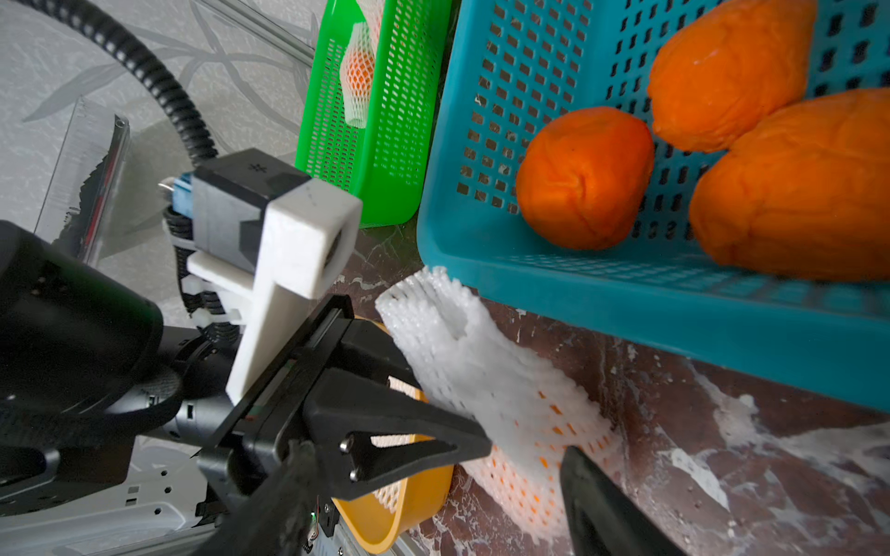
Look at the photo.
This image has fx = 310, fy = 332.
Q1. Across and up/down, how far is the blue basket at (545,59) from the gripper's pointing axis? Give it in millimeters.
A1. 74 right; 119 up

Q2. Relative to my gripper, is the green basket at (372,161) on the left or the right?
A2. left

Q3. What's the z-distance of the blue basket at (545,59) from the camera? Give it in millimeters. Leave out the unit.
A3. 216

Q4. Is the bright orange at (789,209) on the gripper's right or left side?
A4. right

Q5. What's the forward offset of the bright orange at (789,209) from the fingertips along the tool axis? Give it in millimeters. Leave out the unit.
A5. 42

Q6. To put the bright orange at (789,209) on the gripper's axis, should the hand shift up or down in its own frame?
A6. up

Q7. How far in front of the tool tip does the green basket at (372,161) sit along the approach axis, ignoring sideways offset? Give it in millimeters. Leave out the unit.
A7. 250

